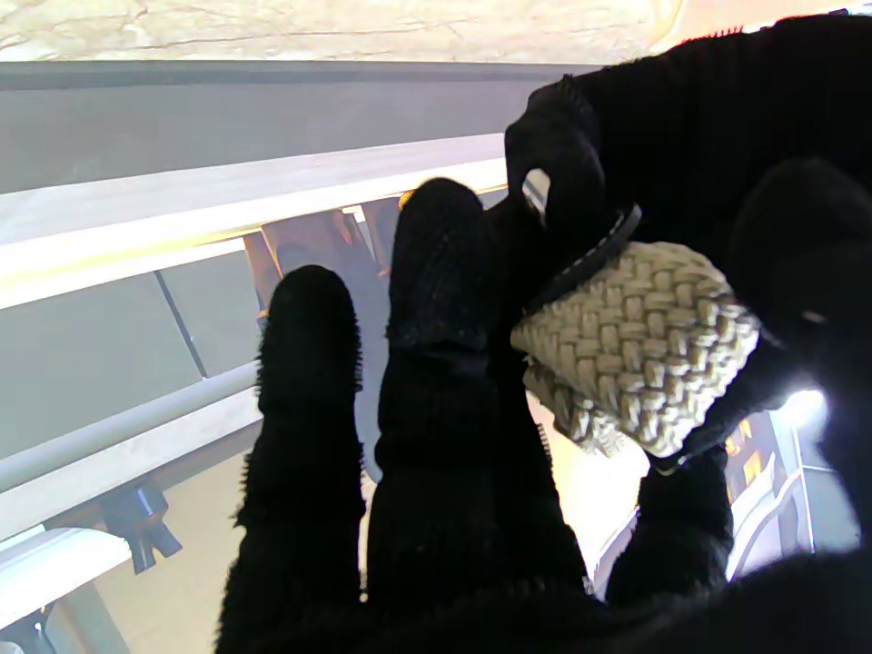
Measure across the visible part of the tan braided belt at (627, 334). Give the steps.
Real span ≈ 3.7 cm
Opposite edges: (588, 280), (694, 427)
Span in pixels = sqrt((694 - 588)^2 + (427 - 280)^2) = 181 px
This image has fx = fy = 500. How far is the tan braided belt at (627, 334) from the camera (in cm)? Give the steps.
Depth = focal length * real span / span in pixels = 500 * 3.7 / 181 = 10.2 cm
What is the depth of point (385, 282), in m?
0.483
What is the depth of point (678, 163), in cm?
14.2
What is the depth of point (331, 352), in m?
0.099
